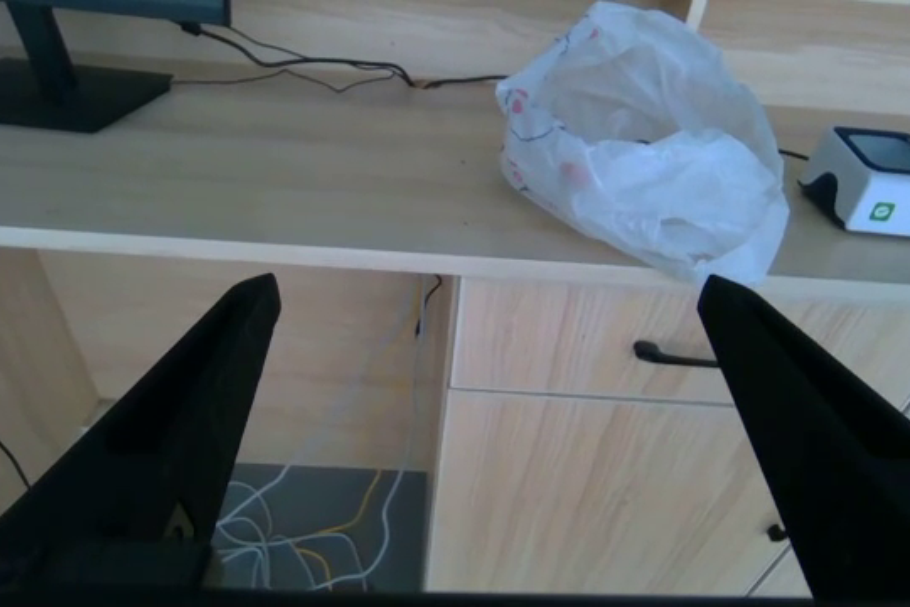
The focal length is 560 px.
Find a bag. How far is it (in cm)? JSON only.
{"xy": [642, 152], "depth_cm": 38.7}
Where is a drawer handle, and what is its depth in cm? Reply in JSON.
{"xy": [646, 348], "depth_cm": 49.7}
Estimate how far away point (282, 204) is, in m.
0.484
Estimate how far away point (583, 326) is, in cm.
48.9
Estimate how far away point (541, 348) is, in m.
0.506
